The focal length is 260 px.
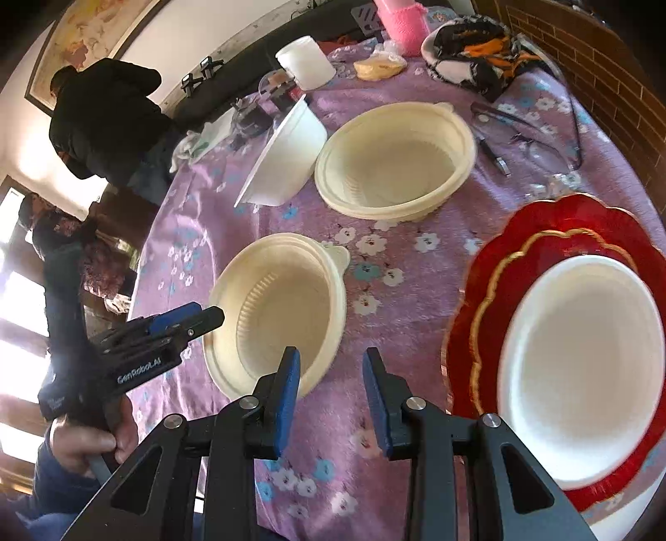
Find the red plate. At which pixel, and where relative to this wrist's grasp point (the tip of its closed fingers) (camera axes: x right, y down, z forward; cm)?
(478, 291), offset (8.8, -3.4, 0.4)

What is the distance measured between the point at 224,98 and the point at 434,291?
169.4cm

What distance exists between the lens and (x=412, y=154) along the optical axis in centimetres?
22.9

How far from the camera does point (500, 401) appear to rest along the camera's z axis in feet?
0.321

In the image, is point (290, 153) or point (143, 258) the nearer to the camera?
point (290, 153)

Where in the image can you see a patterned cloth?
(478,54)

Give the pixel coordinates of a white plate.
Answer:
[583,362]

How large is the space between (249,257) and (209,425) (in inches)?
6.74

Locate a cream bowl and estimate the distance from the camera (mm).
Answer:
(279, 308), 228 mm

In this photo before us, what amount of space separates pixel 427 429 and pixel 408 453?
10mm

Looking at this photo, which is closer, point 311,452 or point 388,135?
point 311,452

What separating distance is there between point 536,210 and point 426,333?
11.9cm

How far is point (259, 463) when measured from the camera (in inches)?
7.42

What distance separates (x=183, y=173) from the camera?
1.933 feet

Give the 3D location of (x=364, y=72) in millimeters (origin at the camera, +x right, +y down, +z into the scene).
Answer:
(59, -359, 313)

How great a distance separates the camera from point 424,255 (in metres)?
0.197

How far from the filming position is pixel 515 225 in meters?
0.127

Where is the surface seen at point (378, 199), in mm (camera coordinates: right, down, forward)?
(49, -85, 236)

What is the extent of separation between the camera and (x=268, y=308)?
0.232 meters

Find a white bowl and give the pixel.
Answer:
(283,158)

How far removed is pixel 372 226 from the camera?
231 millimetres
